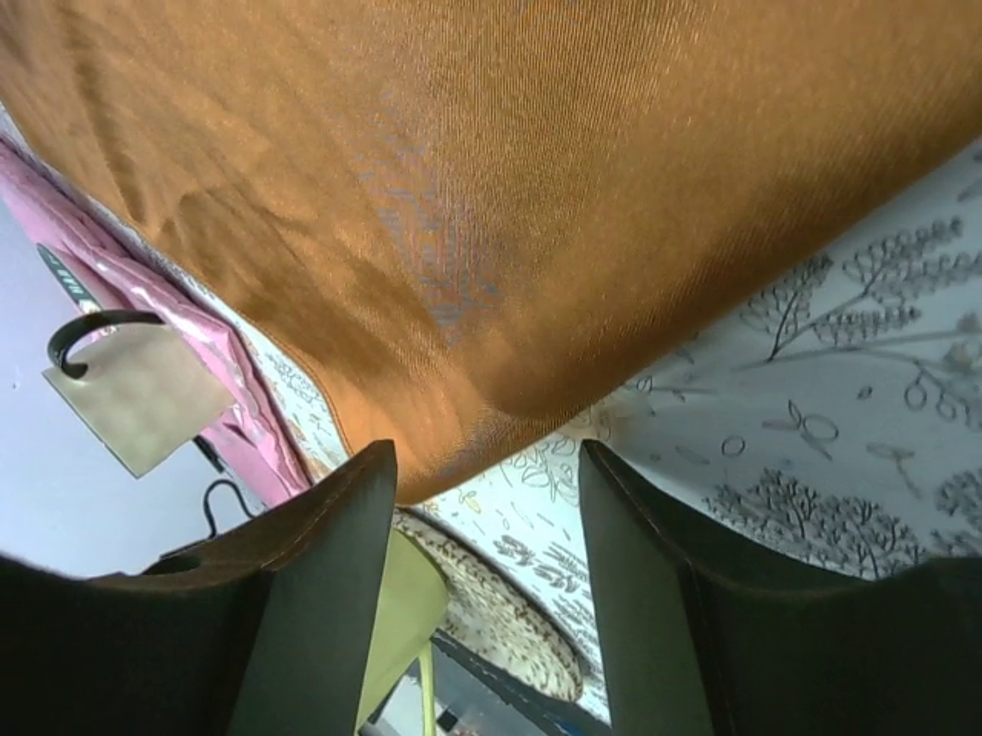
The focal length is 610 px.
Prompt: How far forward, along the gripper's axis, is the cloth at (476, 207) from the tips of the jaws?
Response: roughly 29 mm

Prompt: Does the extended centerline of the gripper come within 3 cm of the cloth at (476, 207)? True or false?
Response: false

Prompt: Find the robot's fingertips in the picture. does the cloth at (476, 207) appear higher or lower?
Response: higher

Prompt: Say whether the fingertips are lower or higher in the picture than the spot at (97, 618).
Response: higher

